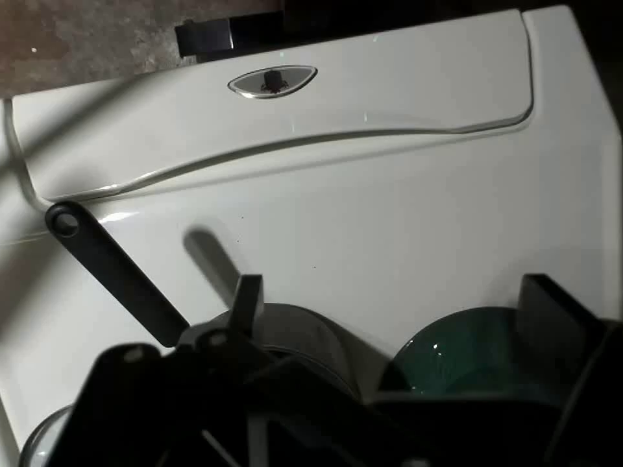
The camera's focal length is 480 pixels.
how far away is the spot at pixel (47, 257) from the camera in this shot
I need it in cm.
46.8
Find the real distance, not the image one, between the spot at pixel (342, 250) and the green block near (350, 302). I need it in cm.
Green block not found
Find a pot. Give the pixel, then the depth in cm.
(301, 327), 44.2 cm
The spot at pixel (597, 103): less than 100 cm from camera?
Yes
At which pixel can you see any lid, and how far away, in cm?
(450, 354), 50.6 cm
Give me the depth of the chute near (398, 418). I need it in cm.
Chute not visible
